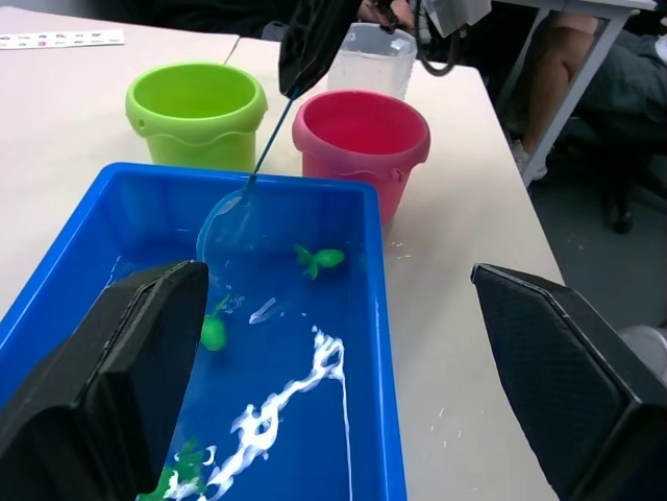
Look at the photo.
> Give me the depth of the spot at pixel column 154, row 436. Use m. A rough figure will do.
0.07 metres, roughly.
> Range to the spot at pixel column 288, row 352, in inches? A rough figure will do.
Depth: 10 inches.
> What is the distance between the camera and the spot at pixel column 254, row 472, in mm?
Estimated at 214 millimetres.
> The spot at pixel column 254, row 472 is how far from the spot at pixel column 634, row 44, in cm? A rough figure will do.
Around 136 centimetres, point to point.
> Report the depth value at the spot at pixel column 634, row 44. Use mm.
It's roughly 1060 millimetres from the lens.
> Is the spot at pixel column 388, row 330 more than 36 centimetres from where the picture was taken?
no
